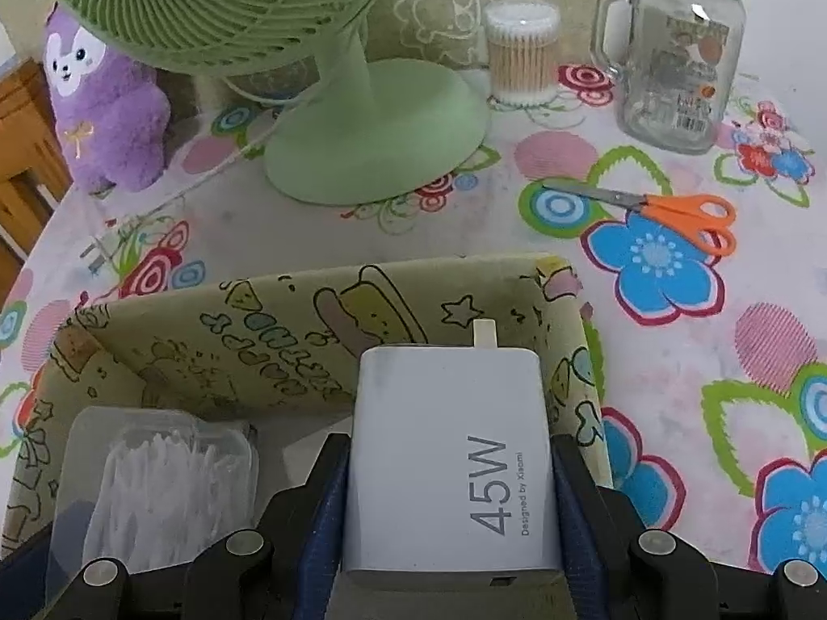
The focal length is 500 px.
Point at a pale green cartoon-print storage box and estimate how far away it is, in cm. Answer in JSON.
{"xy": [276, 342], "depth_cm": 17.2}
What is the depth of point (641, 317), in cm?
24.4
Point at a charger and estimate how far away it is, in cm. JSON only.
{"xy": [451, 503], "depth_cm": 9.8}
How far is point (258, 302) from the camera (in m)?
0.157
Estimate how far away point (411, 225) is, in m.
0.298
